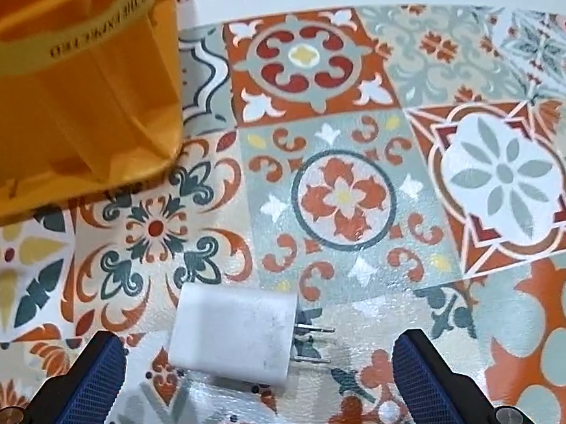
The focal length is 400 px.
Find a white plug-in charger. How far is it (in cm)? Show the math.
Position in the image: (233, 332)
Opposite edges: (173, 324), (291, 341)
Apparent size = sqrt((291 - 173)^2 + (341 - 324)^2) = 119 px
True size: about 4.5 cm
Distance = focal length * true size / apparent size = 400 * 4.5 / 119 = 15.1 cm
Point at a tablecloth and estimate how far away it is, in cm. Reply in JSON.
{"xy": [480, 173], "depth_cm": 18.7}
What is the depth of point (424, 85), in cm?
21.3
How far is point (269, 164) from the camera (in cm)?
20.0
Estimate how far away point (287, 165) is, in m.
0.198
